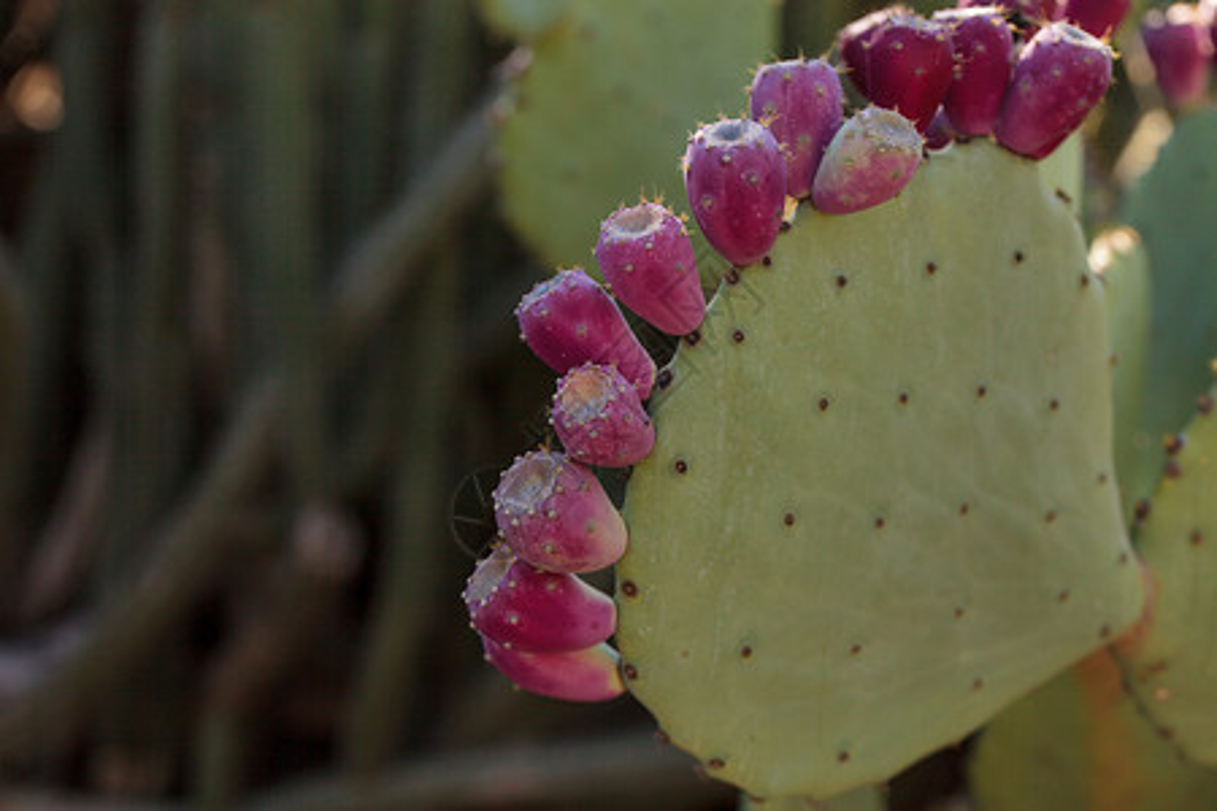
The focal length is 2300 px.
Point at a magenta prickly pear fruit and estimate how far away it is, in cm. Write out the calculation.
Location: (536, 606)
Edges: (466, 587), (612, 628)
Span in the image = sqrt((612 - 466)^2 + (628 - 587)^2) = 152 px
Actual span ≈ 6.2 cm
Depth = focal length * actual span / span in the image = 2300 * 6.2 / 152 = 93.8 cm
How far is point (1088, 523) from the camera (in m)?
1.105
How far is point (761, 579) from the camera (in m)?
0.994
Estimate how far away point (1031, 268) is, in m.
1.053
